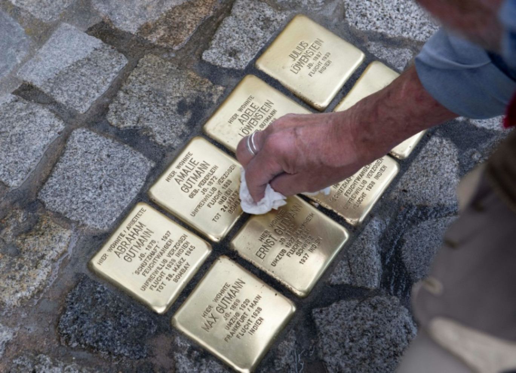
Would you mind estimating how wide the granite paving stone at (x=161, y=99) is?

101 millimeters

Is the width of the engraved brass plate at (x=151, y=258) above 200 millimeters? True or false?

False

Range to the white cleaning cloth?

725 millimeters

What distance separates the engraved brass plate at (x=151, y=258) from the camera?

725 millimeters

